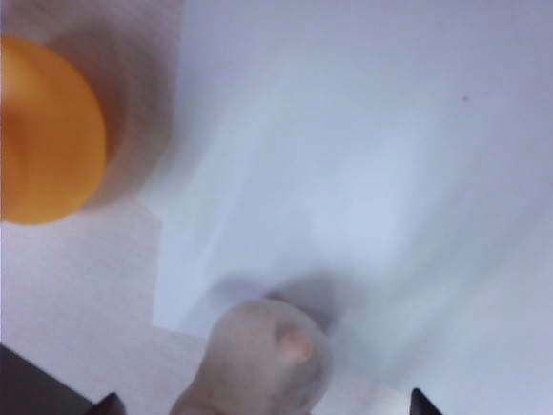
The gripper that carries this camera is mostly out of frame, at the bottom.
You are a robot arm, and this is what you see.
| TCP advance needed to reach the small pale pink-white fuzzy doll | 7 mm |
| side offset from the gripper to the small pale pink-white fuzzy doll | Left: 2 mm |
